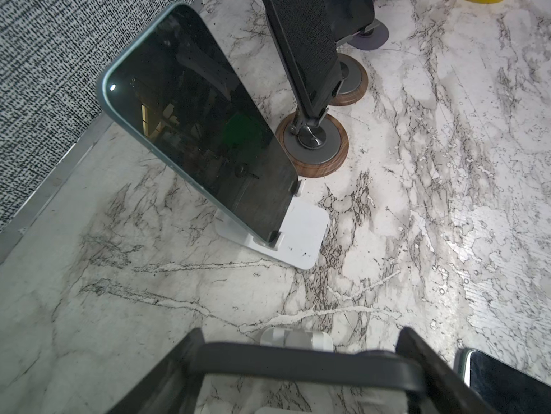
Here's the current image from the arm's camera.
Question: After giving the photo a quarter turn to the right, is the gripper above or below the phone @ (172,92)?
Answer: below

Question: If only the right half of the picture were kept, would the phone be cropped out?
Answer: yes

